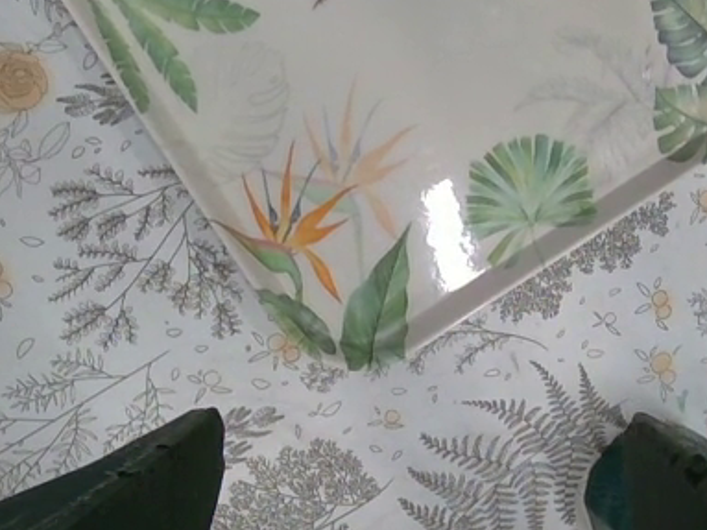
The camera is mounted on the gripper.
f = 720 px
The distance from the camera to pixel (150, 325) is 363 millimetres.
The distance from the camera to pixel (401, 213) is 367 millimetres.
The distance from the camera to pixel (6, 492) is 361 millimetres.
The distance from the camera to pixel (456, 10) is 361 millimetres.
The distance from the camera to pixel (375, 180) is 364 millimetres.
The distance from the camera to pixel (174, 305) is 364 millimetres.
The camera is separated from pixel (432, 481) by 382 millimetres.
